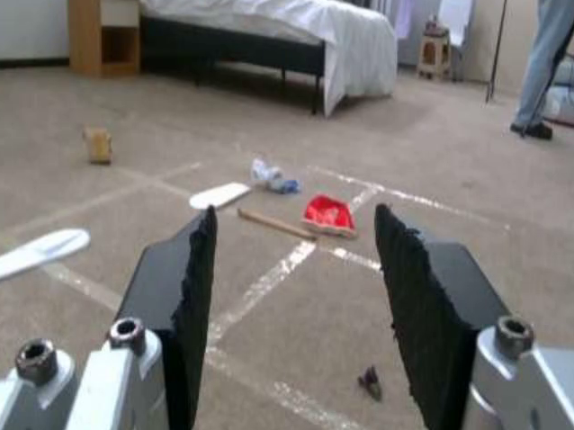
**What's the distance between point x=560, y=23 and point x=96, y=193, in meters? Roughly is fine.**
3.15 m

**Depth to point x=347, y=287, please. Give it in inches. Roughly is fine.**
42 in

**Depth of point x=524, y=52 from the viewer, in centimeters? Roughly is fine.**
548 cm

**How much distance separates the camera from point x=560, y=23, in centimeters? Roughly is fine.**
310 cm

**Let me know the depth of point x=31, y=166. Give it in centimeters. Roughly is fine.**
147 cm

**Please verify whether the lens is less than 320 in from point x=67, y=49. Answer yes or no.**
yes

